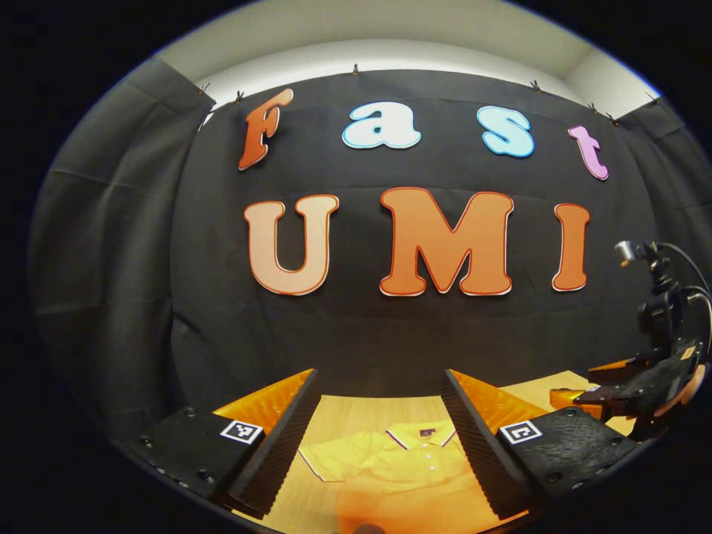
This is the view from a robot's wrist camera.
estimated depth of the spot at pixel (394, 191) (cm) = 64
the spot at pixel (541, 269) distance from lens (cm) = 56
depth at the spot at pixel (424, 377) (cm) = 66
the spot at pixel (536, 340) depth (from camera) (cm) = 57
